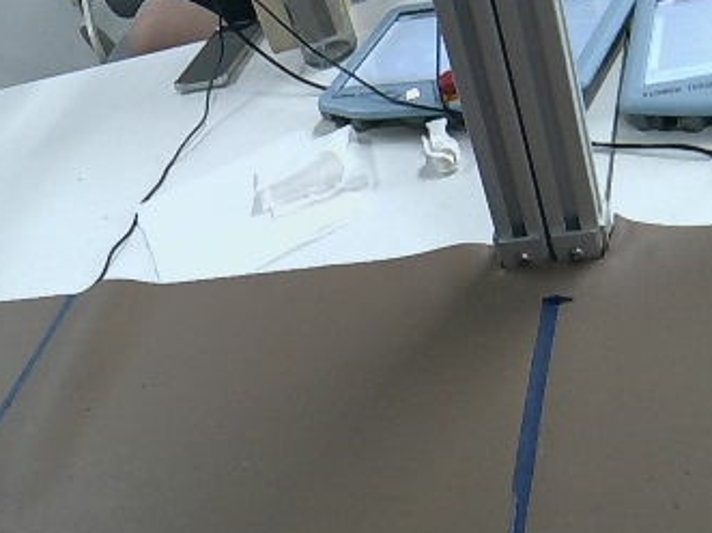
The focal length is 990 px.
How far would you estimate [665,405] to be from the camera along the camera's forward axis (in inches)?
21.31

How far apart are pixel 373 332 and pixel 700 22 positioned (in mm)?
507

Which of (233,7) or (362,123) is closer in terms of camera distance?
(362,123)

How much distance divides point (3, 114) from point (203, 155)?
1.639 ft

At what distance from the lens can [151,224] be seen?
107.9 centimetres

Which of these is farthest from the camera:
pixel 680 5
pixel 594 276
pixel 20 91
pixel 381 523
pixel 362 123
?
pixel 20 91

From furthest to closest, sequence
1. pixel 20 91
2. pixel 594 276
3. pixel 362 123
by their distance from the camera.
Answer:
pixel 20 91 → pixel 362 123 → pixel 594 276

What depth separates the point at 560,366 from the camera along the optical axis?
0.58m

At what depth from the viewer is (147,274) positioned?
1002mm

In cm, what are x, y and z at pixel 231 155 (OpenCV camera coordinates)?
(-14.3, -12.7, 114.5)

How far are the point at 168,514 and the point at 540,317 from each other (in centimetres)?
25.6

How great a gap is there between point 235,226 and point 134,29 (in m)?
0.66

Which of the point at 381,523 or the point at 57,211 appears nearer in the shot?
the point at 381,523

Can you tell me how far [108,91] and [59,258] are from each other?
0.42 m

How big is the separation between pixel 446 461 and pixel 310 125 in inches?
25.49

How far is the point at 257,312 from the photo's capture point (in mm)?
718

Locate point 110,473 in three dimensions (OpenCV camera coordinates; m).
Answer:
(-0.160, 0.135, 0.629)

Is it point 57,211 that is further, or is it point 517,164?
point 57,211

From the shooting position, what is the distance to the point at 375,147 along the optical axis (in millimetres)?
1052

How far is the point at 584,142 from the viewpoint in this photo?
0.59 meters

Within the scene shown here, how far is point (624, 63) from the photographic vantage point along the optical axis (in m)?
0.97

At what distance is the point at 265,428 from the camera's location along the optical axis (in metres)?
0.62

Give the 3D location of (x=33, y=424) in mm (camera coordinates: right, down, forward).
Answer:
(-234, 114, 697)
